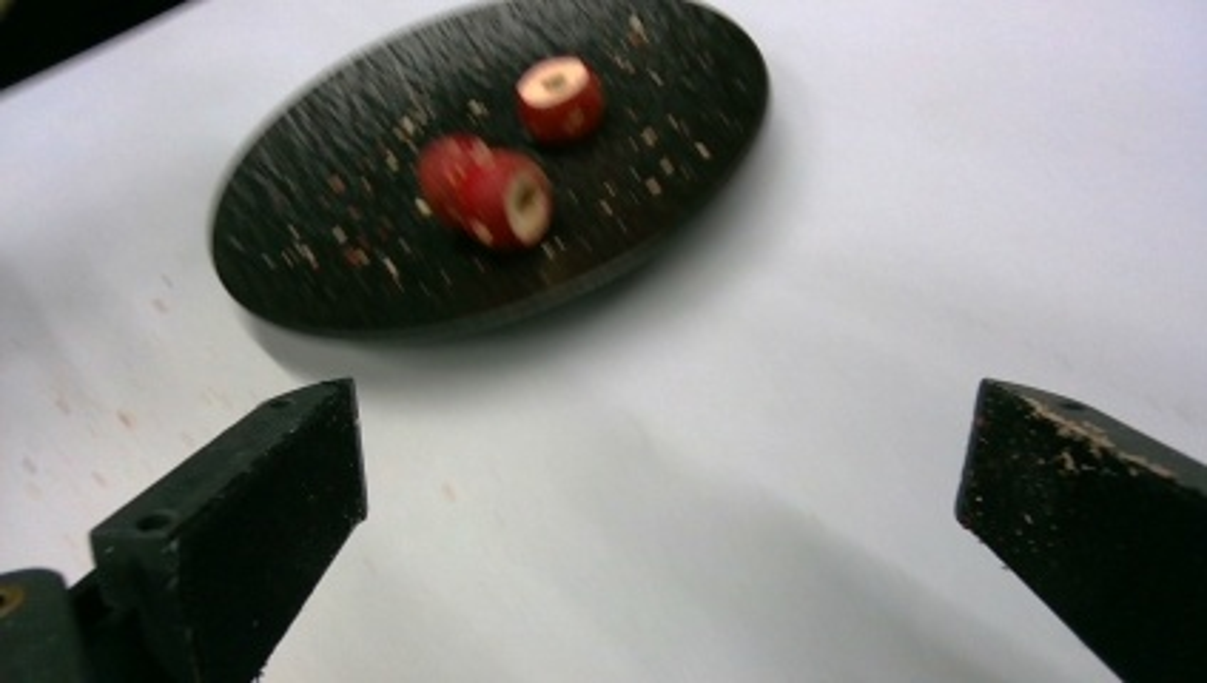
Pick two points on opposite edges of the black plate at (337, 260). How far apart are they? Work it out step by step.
Real size ≈ 19.9 cm
Opposite edges: (218, 265), (763, 64)
Apparent size = √((763 - 218)² + (265 - 64)²) = 581 px
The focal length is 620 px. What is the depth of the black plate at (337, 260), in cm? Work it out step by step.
Distance from the camera = focal length · real size / apparent size = 620 · 19.9 / 581 = 21.2 cm
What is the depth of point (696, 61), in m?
0.233
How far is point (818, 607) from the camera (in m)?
0.127
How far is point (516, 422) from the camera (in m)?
0.172
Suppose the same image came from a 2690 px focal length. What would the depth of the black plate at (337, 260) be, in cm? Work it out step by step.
Distance from the camera = focal length · real size / apparent size = 2690 · 19.9 / 581 = 92.1 cm
